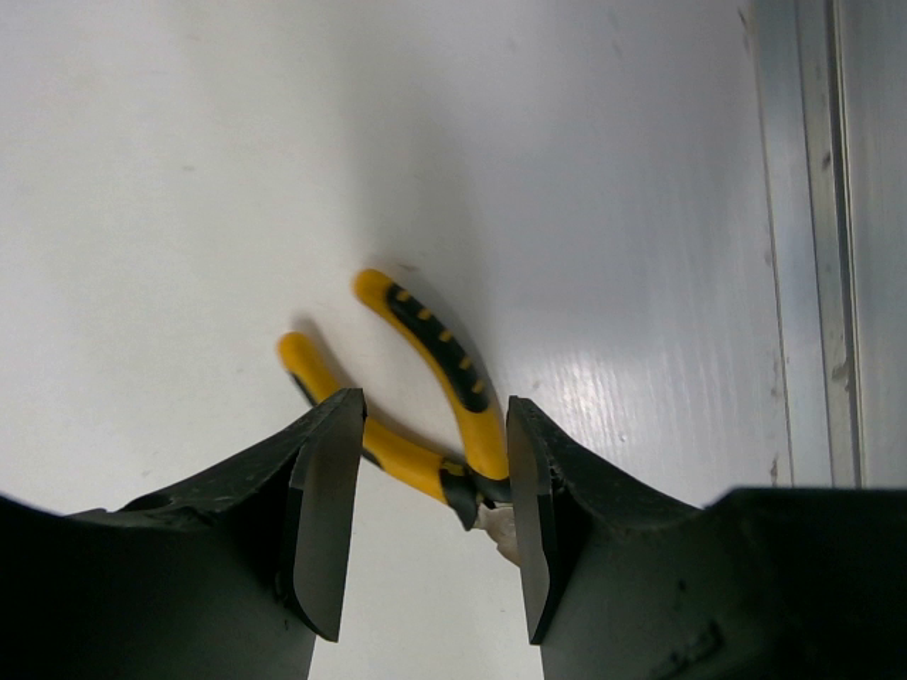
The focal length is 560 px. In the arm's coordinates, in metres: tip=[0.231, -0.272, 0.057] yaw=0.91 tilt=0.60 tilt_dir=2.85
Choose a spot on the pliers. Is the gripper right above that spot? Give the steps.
Pliers: at (474, 488)
Spot straight below the gripper: (458, 366)
Error right in the image ≈ 0.005 m
Error up in the image ≈ -0.047 m
Image right, in the arm's axes = (cos(yaw), sin(yaw)) = (cos(0.91), sin(0.91)) = (0.614, 0.790)
Image up, in the arm's axes = (-sin(yaw), cos(yaw)) = (-0.790, 0.614)
Move = error right × image right + error up × image up = 0.005 × (0.614, 0.790) + (-0.047) × (-0.790, 0.614) = (0.040, -0.025) m
Target = tip + move = (0.231, -0.272) + (0.040, -0.025) = (0.271, -0.297) m
Length of the move = √(0.040² + (-0.025)²) = 0.047 m
Lined up (within 0.02 m)? 0.047 ≥ 0.02, so no
